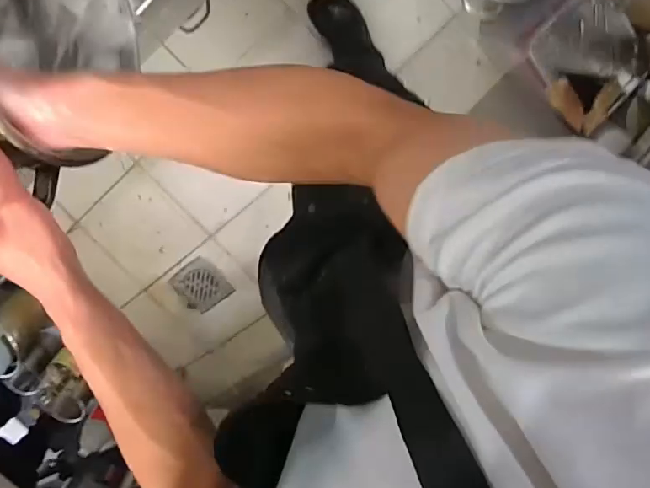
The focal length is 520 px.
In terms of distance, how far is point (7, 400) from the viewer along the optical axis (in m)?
1.91

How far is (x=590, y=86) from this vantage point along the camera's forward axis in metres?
0.94

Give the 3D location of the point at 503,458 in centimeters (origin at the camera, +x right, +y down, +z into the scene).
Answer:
(6.7, 7.6, 16.6)

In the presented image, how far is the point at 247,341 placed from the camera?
1651 millimetres

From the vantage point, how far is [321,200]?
22.81 inches

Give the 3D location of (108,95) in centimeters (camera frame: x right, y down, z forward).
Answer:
(-14.4, -9.9, 31.8)

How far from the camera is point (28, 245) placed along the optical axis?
0.31 meters

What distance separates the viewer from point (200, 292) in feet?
5.15

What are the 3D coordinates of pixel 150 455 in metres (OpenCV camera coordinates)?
(-0.126, 0.175, 0.380)

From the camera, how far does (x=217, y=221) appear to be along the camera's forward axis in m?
1.48

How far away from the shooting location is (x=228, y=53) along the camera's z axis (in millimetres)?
1182

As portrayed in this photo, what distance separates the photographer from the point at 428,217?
0.848 feet
